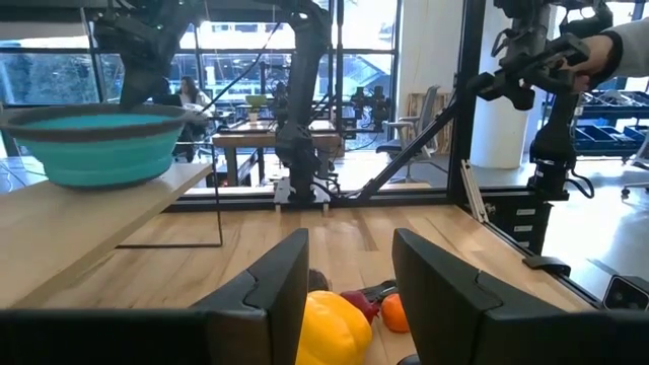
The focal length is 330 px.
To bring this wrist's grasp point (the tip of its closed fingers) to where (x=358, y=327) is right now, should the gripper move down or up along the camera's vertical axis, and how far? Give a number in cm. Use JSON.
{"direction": "down", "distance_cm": 10.6}

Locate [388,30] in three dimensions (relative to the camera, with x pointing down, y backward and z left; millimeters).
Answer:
(-1740, -3672, -698)

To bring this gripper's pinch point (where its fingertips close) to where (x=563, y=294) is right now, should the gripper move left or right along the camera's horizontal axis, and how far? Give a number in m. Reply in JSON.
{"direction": "right", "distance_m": 0.301}

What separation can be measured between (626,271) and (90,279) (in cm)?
274.7

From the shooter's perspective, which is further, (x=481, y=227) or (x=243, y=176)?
(x=243, y=176)

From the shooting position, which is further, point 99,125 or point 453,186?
point 453,186

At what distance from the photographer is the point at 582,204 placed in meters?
3.216

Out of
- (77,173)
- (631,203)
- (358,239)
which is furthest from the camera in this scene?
(631,203)

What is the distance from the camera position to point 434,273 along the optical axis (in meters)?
0.075

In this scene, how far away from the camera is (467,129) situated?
0.723 m

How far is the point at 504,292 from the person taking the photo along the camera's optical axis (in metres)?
0.064

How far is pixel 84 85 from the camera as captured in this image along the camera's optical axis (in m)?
3.727

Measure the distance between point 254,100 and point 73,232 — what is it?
9.163ft

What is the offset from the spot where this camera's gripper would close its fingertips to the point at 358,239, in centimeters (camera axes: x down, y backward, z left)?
(7.7, -48.2, -4.7)

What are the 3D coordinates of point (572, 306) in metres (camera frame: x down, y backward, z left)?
(0.149, -0.402, -0.304)

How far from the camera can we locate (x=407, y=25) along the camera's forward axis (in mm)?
3675

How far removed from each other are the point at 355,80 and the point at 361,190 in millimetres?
3181

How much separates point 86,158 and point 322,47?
49.3 cm

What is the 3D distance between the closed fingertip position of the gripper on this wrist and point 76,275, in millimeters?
223

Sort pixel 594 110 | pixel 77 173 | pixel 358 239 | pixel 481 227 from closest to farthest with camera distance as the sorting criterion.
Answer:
pixel 77 173
pixel 358 239
pixel 481 227
pixel 594 110

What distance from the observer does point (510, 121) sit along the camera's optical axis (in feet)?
12.075

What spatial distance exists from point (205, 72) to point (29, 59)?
6.606ft

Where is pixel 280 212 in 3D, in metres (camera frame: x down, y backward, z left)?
(0.058, -0.726, 0.102)

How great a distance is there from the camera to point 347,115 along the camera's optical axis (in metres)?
2.452

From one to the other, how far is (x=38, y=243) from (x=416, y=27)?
4.077 meters

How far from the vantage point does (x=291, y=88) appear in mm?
700

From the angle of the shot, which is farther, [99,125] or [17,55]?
[17,55]
